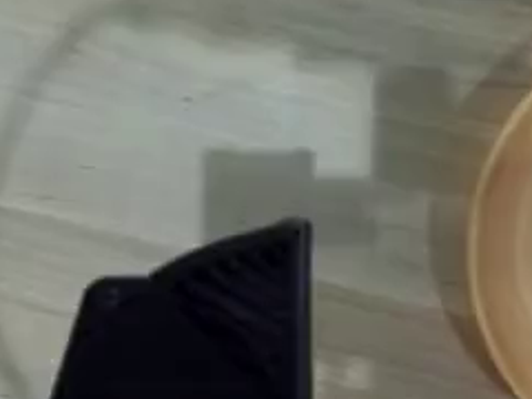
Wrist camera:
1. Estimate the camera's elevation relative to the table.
The camera is at 32.3 cm.
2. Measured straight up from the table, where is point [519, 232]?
It's 0.0 cm up.
